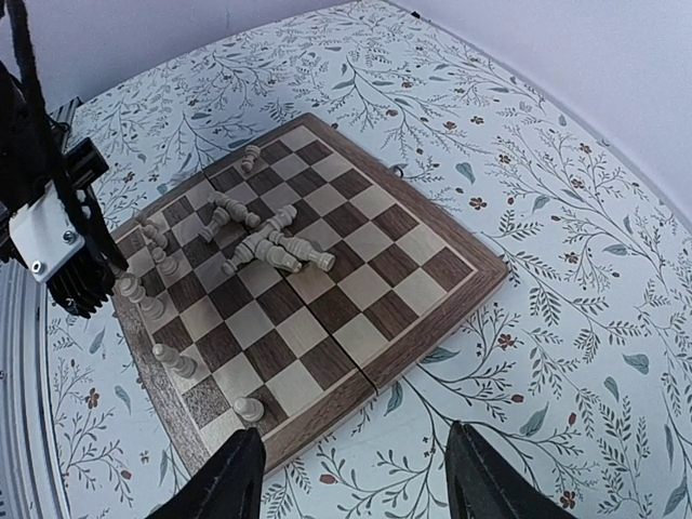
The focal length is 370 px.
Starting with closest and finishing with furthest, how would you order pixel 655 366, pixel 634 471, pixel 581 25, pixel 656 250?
pixel 634 471 < pixel 655 366 < pixel 656 250 < pixel 581 25

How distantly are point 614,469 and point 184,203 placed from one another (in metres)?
0.453

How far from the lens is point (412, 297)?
27.0 cm

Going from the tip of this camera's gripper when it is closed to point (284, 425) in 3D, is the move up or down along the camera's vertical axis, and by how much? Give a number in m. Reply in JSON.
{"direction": "down", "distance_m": 0.060}

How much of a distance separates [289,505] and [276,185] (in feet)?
0.906

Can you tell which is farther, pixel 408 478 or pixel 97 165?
pixel 408 478

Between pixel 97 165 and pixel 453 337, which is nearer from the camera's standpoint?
pixel 97 165

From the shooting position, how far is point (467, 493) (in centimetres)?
7.8

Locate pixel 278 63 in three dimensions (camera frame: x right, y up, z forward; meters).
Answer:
(-0.113, 0.317, 0.540)

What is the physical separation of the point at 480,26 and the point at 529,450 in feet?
2.073

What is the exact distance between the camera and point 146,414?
257mm

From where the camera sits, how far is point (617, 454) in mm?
205

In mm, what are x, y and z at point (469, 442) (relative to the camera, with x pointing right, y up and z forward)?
(30, -46, 80)

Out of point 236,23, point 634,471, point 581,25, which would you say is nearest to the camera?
point 634,471

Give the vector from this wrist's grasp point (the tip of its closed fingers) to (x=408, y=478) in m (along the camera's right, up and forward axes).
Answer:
(0.041, -0.101, 0.129)

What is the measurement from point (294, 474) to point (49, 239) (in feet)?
0.717

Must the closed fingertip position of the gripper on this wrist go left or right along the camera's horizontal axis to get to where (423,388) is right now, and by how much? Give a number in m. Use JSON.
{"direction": "right", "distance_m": 0.054}

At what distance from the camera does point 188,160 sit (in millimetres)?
422

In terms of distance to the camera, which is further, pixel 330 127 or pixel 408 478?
pixel 330 127

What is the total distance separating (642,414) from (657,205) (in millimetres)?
254

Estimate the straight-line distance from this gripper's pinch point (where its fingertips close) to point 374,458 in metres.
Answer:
0.166

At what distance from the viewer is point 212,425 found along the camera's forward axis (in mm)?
228

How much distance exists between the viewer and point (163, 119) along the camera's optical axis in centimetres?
48.6

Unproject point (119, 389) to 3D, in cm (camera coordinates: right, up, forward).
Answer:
(-20.1, -11.7, 26.9)

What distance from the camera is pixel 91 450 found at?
0.238 m

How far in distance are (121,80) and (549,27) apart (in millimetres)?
824

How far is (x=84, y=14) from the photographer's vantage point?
19.27 inches
